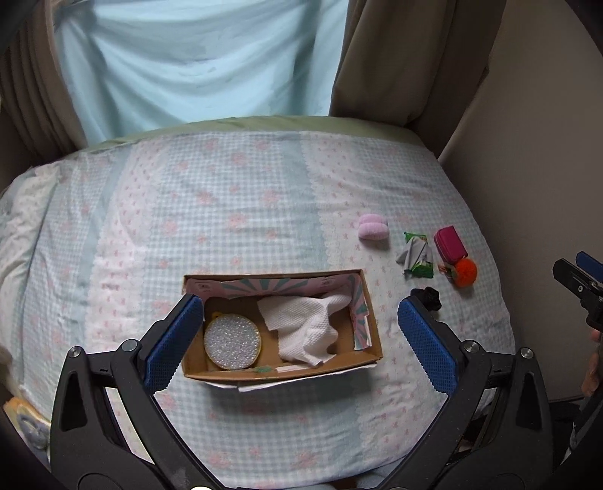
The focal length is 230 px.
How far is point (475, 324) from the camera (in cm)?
44.7
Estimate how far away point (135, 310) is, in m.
0.389
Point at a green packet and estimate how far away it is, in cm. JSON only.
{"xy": [423, 271], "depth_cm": 50.3}
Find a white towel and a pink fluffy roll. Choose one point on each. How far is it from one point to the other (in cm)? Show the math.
White towel: at (307, 326), depth: about 36.7 cm
Pink fluffy roll: at (372, 231), depth: about 51.5 cm
Offset across the image: about 22.1 cm
Depth offset = 51.5 - 36.7 = 14.8 cm
Total distance = sqrt(offset across the image^2 + depth offset^2) = sqrt(22.1^2 + 14.8^2) = 26.6 cm
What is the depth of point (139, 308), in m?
0.393
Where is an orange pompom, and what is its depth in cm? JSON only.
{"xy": [465, 272], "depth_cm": 46.6}
